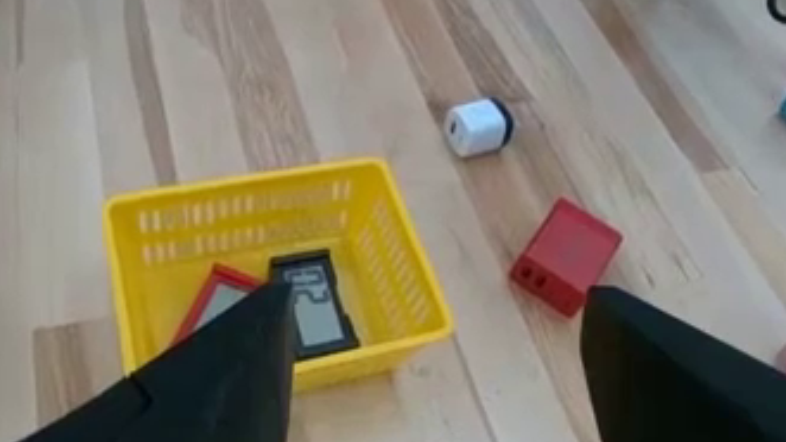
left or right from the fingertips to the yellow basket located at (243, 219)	left
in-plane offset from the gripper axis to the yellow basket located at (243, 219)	left 3.2 inches; down 4.3 inches
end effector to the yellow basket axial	11.6 inches
